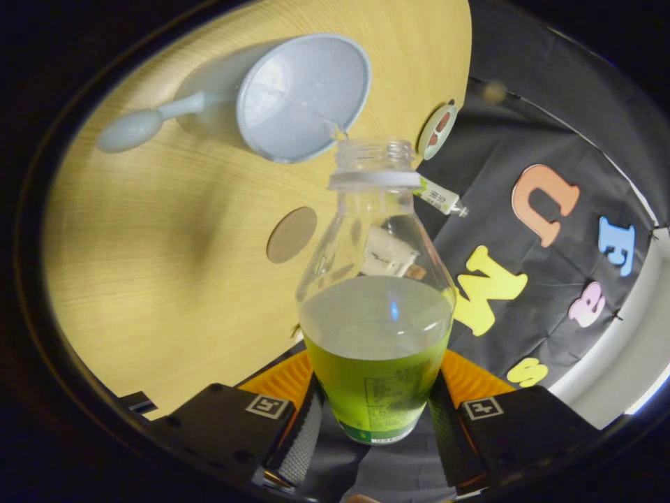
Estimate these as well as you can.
I want the depth gap: how far behind the bottle at 374,293 is the round brown coaster at 292,234?
The round brown coaster at 292,234 sits 361 mm further back.
distance camera the point at 381,366
71 mm, roughly.
What's the range from the camera to the point at 537,301?
588 mm from the camera.
